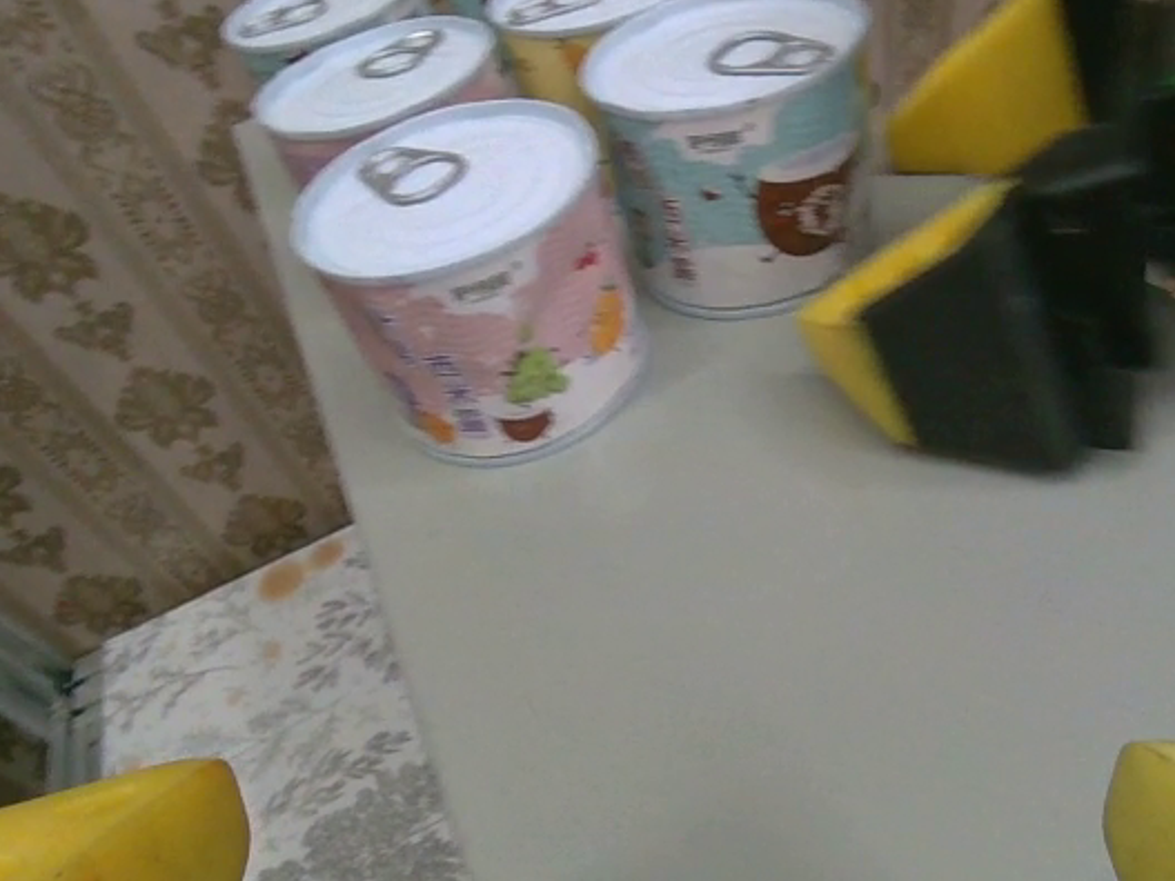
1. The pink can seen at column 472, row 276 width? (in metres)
0.071
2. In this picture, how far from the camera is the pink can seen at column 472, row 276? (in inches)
7.3
